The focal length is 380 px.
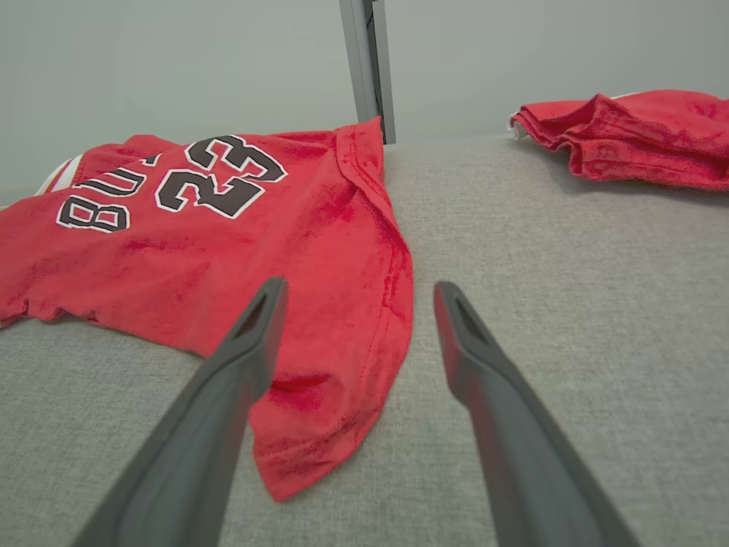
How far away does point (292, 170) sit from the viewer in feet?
1.00

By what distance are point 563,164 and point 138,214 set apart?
322 mm

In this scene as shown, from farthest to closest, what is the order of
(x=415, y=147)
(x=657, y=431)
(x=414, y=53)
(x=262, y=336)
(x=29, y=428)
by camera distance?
1. (x=414, y=53)
2. (x=415, y=147)
3. (x=29, y=428)
4. (x=657, y=431)
5. (x=262, y=336)

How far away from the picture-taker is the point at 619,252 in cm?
20.2

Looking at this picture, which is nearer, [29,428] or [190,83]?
[29,428]

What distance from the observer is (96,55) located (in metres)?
0.65

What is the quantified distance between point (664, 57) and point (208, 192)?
0.68 m

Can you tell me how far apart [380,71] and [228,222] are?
49.7 centimetres

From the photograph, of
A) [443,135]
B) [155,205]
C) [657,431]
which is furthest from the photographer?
[443,135]

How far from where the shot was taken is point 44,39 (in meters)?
0.64

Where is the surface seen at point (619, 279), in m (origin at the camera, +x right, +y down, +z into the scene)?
(0.130, 0.003, 0.187)

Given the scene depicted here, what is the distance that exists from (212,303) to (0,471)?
0.12 m

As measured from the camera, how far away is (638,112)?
22.9cm

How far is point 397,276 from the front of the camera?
19.9 centimetres

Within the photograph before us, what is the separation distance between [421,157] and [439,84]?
1.130ft

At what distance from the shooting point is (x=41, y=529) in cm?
14.0

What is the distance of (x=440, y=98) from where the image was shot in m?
0.62

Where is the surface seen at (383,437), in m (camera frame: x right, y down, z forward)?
(0.007, 0.064, 0.145)

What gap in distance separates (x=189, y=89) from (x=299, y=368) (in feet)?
2.31

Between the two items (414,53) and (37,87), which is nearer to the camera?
(414,53)

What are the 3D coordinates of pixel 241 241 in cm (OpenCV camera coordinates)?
(-7.7, -2.0, 23.0)

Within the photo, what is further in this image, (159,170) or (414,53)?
(414,53)

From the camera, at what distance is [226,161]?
0.29 m
